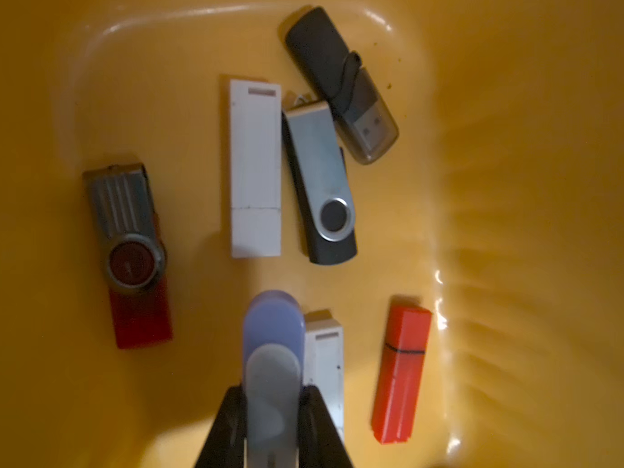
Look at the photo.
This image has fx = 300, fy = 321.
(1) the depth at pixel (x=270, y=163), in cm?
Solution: About 10.4 centimeters from the camera.
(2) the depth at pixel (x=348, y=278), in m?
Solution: It's 0.131 meters away.
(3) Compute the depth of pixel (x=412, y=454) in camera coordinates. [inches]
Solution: 5.9 inches or so.
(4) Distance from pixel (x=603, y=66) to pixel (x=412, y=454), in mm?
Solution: Around 153 millimeters, point to point.
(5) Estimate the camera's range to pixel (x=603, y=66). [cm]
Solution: Approximately 8.2 centimeters.
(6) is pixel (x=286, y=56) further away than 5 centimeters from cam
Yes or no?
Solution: Yes
